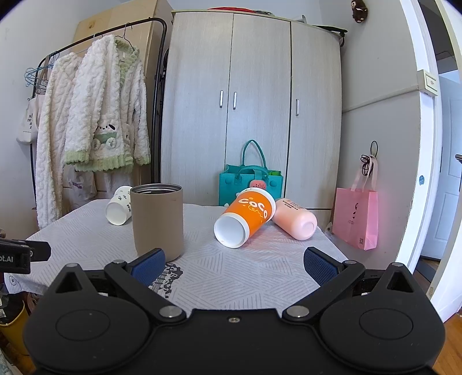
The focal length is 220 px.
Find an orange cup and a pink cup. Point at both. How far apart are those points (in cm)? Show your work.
Orange cup: pixel (245, 221), depth ≈ 35.1 cm
Pink cup: pixel (294, 219), depth ≈ 39.4 cm
Difference in the image plane ≈ 9.6 cm
Depth difference = 39.4 − 35.1 = 4.3 cm
Straight-line distance = √(difference in the image plane² + depth difference²) = √(9.6² + 4.3²) = 10.5 cm
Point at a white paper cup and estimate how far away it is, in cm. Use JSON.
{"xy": [118, 209], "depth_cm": 39.5}
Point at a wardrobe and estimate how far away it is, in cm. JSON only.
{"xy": [251, 115], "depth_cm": 111.2}
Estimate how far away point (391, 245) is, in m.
0.705
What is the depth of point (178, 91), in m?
1.038
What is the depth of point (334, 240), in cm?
113.5
